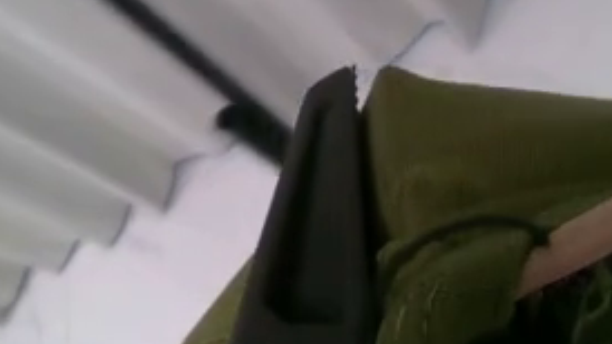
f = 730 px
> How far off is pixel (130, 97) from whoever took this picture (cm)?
142.6 centimeters
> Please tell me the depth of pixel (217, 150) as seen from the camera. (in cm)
159.1 centimeters
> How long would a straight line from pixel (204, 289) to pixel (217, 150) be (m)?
0.300 meters
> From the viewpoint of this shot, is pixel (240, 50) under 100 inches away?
Yep
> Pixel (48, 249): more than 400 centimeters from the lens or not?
Nope
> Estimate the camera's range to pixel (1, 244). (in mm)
1655 millimeters
